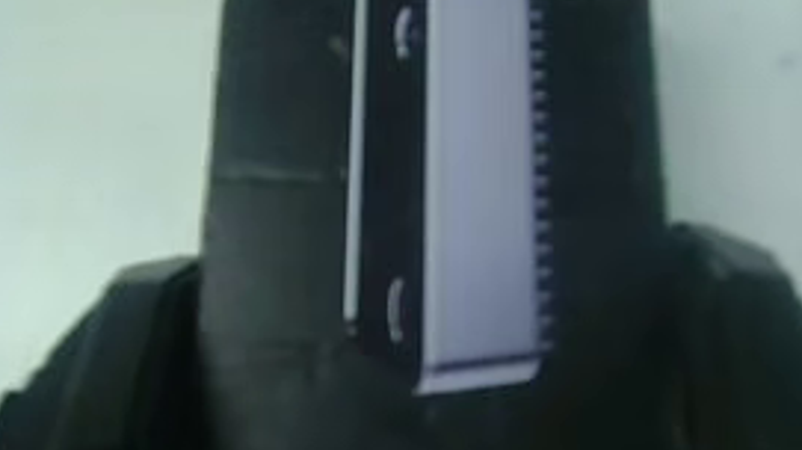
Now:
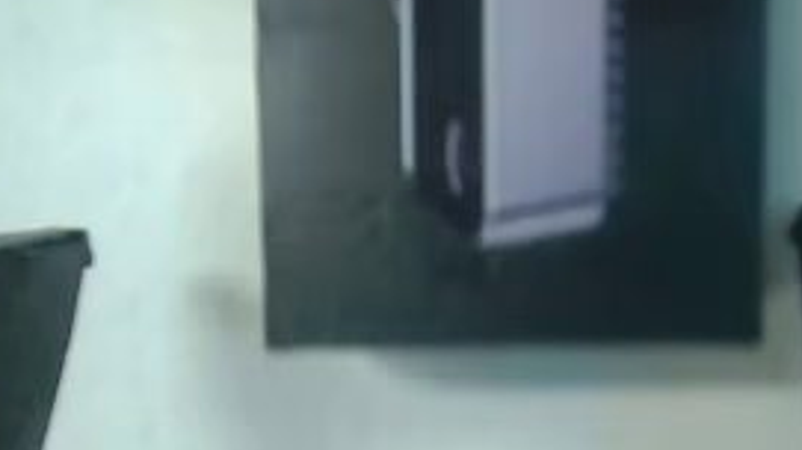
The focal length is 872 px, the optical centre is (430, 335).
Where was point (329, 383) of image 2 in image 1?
out of view
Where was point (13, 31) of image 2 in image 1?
out of view
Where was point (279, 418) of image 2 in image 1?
out of view
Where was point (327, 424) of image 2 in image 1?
out of view
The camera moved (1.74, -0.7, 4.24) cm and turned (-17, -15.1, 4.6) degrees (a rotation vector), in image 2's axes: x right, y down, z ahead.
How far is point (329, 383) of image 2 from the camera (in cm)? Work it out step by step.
In image 1: out of view, so can't triangulate
Depth ≈ 11.6 cm
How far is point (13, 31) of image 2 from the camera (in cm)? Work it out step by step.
In image 1: out of view, so can't triangulate
Depth ≈ 12.1 cm
